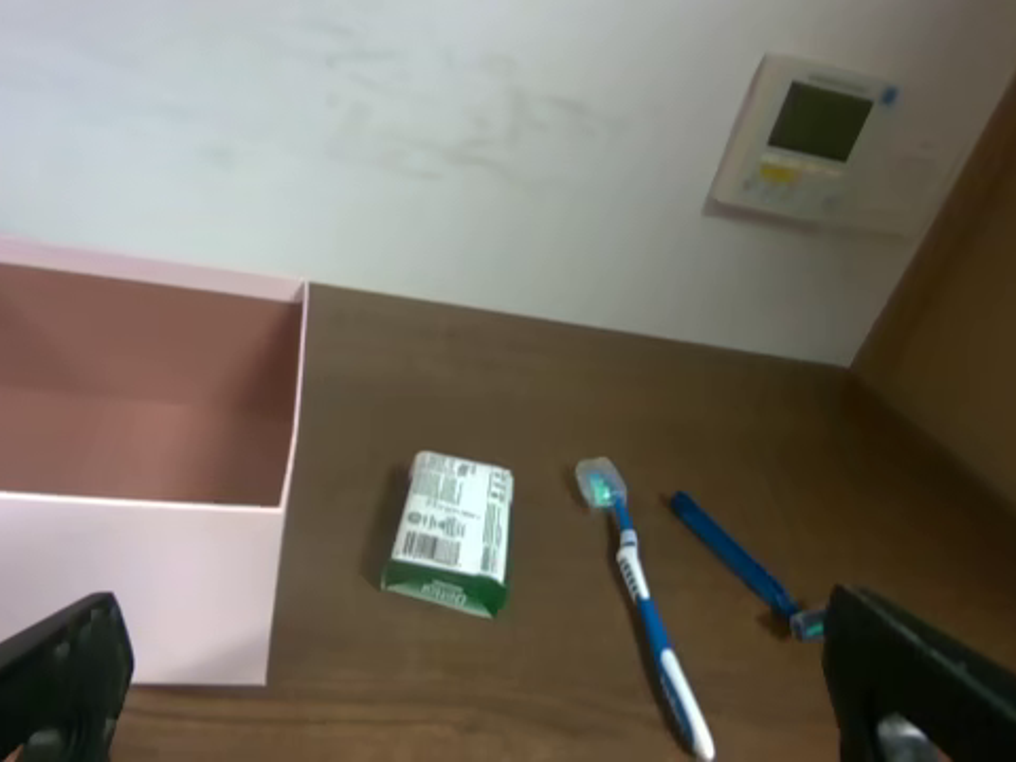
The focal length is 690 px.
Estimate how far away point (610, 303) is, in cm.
65.9
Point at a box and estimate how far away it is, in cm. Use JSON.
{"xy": [43, 390], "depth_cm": 39.5}
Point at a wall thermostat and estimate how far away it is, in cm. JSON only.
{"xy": [809, 161], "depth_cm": 60.1}
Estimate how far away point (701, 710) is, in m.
0.30
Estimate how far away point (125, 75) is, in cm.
51.7
